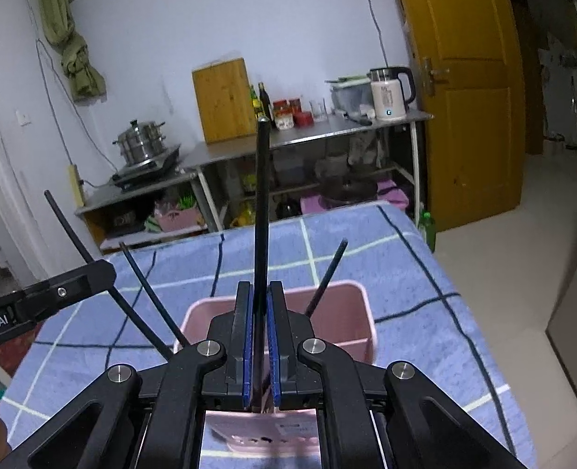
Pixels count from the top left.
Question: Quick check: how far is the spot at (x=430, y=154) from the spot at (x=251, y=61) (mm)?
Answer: Approximately 1065 mm

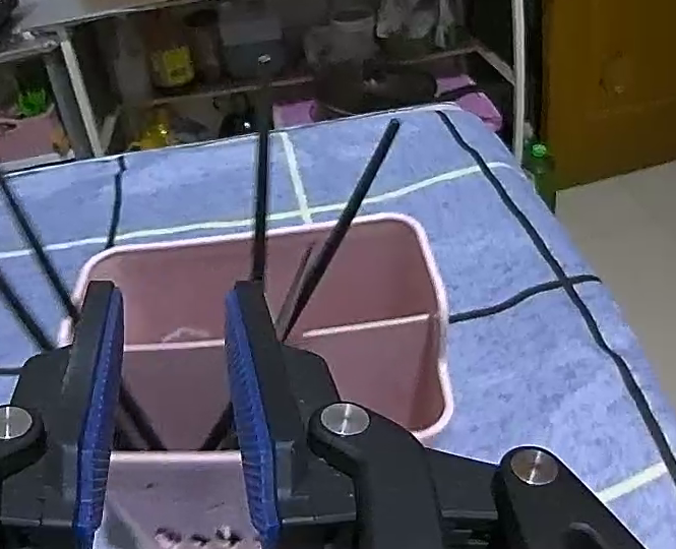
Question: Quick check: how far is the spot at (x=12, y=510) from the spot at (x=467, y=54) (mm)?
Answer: Approximately 1680 mm

